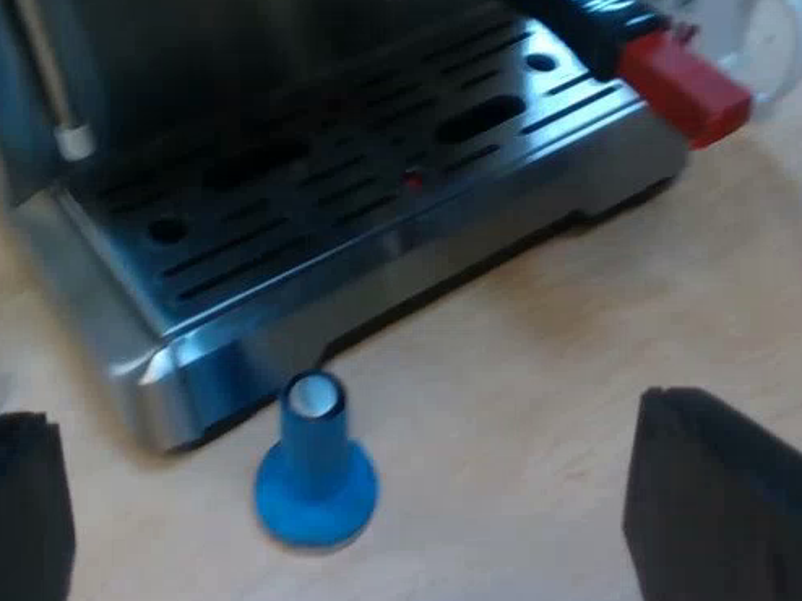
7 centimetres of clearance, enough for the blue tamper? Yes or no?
yes
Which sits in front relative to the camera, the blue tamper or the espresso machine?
the blue tamper
